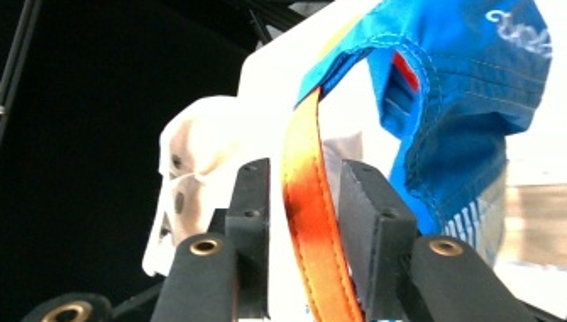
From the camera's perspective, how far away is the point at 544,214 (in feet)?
0.90

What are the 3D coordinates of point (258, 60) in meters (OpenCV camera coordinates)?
(-0.049, -0.192, 0.703)

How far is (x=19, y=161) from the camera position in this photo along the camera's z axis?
1045 millimetres

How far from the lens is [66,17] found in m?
1.18

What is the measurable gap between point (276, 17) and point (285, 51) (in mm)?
1116

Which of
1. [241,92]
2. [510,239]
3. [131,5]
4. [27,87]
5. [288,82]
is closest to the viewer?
[510,239]

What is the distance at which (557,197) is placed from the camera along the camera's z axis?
0.27 meters

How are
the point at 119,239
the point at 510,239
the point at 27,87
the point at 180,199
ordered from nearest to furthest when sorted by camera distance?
1. the point at 180,199
2. the point at 510,239
3. the point at 27,87
4. the point at 119,239

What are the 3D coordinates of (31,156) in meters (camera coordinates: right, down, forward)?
(-0.749, -0.013, 1.065)

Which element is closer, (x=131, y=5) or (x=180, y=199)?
(x=180, y=199)

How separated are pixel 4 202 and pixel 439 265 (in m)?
1.25

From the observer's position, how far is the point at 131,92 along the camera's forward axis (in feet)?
4.24

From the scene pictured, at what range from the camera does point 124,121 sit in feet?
4.14

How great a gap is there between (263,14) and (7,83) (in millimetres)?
1016

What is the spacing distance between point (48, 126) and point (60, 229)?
0.32m

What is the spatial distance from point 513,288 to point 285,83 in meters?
0.43

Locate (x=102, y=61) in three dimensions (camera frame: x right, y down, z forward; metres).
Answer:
(-0.617, -0.337, 1.236)

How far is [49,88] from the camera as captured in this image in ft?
3.67

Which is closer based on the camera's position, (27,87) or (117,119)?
(27,87)

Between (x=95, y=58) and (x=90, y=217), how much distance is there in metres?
0.53

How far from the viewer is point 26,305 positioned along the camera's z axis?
1.02 meters

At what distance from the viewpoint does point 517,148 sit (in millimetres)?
300
